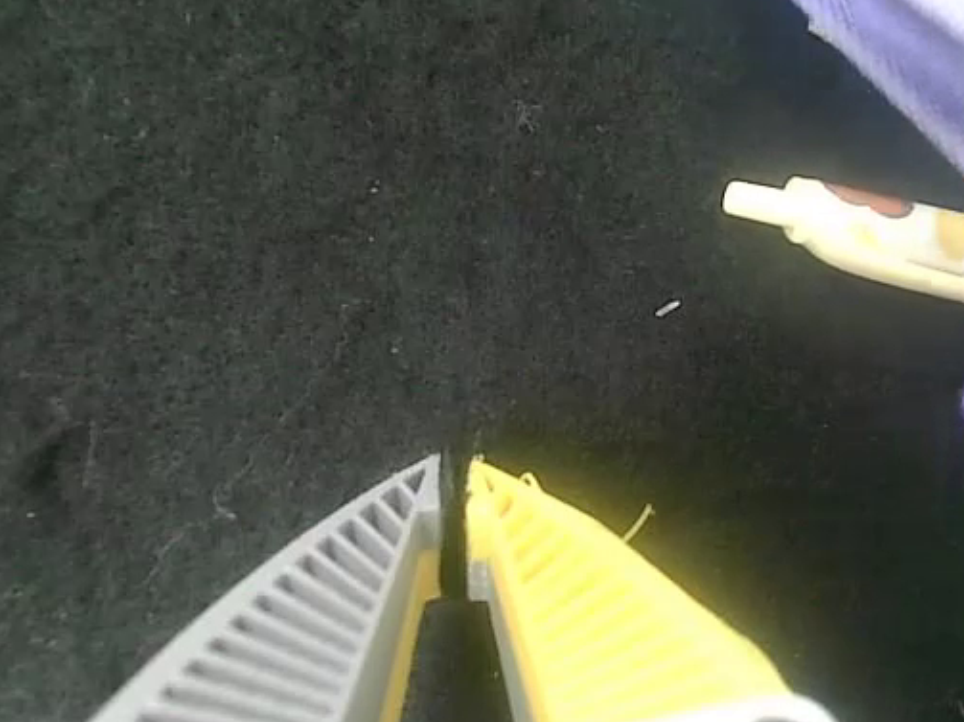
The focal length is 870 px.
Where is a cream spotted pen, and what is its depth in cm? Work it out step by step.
Location: (899, 242)
Endpoints: (897, 286), (915, 204)
Apparent size = √((915 − 897)² + (286 − 204)²) = 84 px
Physical size ≈ 1.4 cm
Depth = focal length × physical size / apparent size = 870 × 1.4 / 84 = 14.5 cm
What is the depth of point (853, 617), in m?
0.143
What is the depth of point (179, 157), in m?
0.151
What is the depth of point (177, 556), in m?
0.141
